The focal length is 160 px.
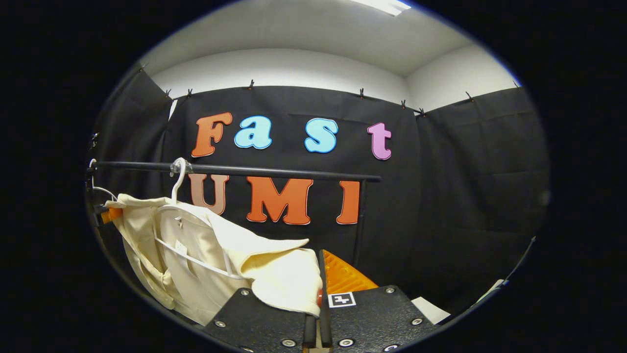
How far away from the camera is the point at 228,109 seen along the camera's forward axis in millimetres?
884

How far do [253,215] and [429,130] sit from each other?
4.946ft

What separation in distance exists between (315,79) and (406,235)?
1589 millimetres

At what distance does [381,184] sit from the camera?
0.986m

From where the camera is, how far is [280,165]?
0.910 metres

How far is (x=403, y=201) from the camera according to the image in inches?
39.50

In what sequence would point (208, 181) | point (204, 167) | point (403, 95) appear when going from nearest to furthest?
point (204, 167), point (208, 181), point (403, 95)

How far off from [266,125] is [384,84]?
1213 mm

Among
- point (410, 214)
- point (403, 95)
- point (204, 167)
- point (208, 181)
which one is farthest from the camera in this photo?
point (403, 95)

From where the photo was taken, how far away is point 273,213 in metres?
0.890

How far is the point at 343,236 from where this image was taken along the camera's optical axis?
95.0 cm

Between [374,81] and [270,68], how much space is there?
955 millimetres

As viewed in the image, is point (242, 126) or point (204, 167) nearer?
point (204, 167)

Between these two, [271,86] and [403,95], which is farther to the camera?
[403,95]

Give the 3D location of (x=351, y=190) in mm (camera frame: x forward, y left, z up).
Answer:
(960, -239, -77)

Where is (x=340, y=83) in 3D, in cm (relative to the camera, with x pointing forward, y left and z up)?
(104.2, -21.5, 90.1)

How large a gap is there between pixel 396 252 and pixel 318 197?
2.726ft

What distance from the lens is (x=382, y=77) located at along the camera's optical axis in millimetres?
1151

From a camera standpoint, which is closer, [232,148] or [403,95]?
[232,148]

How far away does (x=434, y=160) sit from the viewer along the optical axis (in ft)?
3.047

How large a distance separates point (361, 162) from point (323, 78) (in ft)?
2.801

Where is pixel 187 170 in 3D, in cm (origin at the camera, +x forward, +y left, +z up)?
(22.7, 24.5, 2.0)

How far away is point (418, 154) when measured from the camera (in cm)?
103.7
